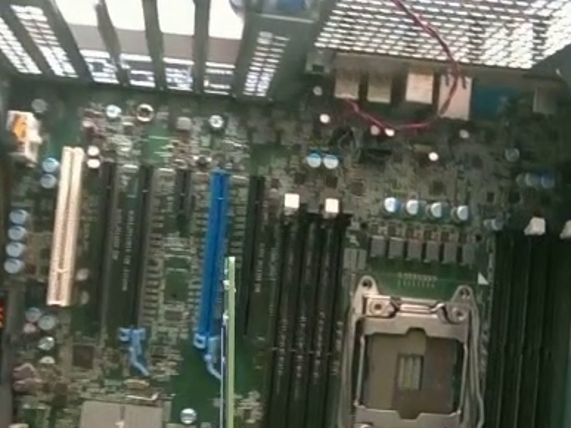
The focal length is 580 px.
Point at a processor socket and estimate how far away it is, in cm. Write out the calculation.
Position in the image: (410, 353)
Edges: (342, 366), (476, 377)
Apparent size = sqrt((476 - 342)^2 + (377 - 366)^2) = 134 px
Actual size: about 7.7 cm
Distance from the camera = focal length * actual size / apparent size = 580 * 7.7 / 134 = 33.3 cm
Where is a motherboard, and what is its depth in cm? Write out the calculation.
Position in the image: (357, 228)
Edges: (24, 309), (491, 335)
Apparent size = sqrt((491 - 24)^2 + (335 - 309)^2) = 468 px
Actual size: about 26.1 cm
Distance from the camera = focal length * actual size / apparent size = 580 * 26.1 / 468 = 32.3 cm
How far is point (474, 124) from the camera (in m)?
0.331
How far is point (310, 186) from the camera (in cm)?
32.8
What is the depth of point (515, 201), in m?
0.330
